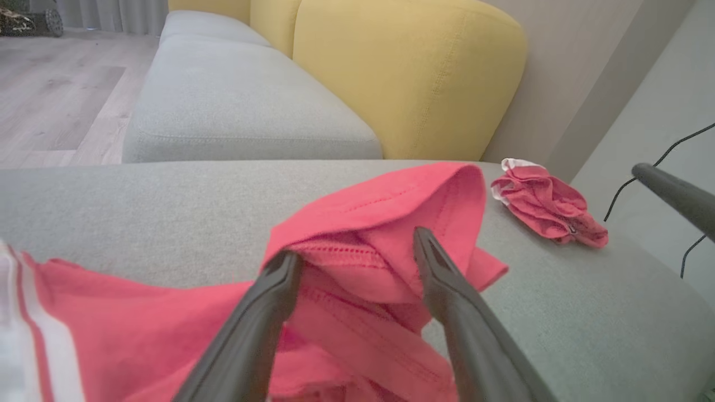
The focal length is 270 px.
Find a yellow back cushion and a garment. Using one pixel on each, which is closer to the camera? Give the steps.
Yellow back cushion: at (418, 60), depth ≈ 65.3 cm
Garment: at (547, 204), depth ≈ 37.5 cm
Comparison: 37.5 < 65.3
Closer to the camera: garment
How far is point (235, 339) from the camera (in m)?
0.063
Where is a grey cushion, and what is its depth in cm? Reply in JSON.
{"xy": [160, 224], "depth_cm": 25.7}
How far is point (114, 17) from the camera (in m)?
2.475
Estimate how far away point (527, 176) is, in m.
0.424
